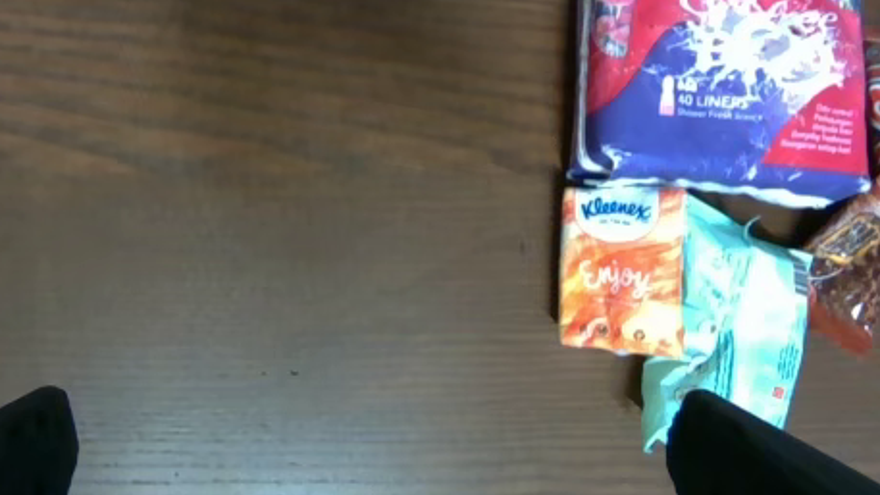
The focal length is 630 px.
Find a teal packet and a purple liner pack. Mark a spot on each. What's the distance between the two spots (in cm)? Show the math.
Teal packet: at (746, 276), depth: about 28.5 cm
Purple liner pack: at (721, 51), depth: about 26.4 cm
Gap in the image plane: about 10.1 cm
Depth gap = 28.5 - 26.4 = 2.1 cm
Distance = sqrt(gap in the image plane^2 + depth gap^2) = sqrt(10.1^2 + 2.1^2) = 10.3 cm
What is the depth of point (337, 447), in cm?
28.6
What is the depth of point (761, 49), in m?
0.266
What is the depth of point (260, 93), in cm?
29.3
